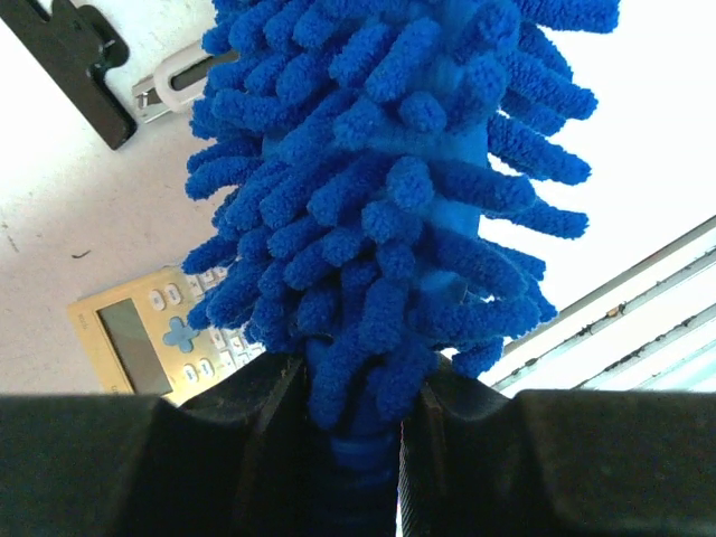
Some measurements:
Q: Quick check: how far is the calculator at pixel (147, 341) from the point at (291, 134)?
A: About 20.5 cm.
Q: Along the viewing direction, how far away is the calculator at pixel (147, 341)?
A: Estimated at 25.1 cm.
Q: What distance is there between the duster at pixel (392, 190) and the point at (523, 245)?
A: Around 19.4 cm.
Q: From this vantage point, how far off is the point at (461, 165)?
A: That's 8.8 cm.
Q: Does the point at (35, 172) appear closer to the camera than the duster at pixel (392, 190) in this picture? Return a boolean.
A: false
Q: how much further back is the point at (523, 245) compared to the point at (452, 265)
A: By about 16.7 cm.
